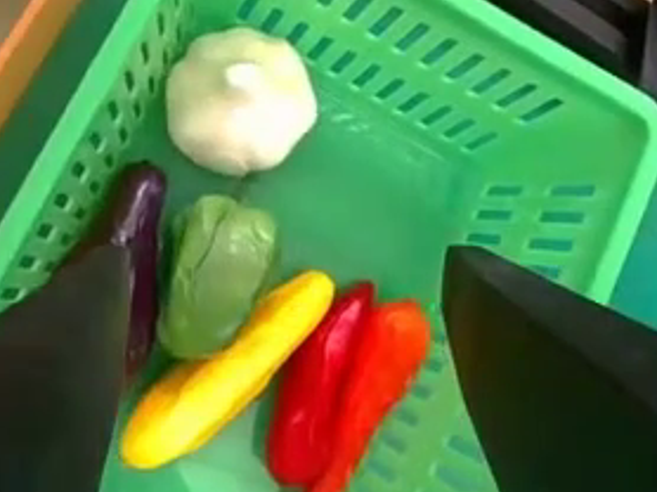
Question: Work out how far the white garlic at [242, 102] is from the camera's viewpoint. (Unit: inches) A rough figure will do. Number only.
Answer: 7

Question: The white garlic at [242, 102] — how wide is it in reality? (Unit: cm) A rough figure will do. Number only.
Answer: 4

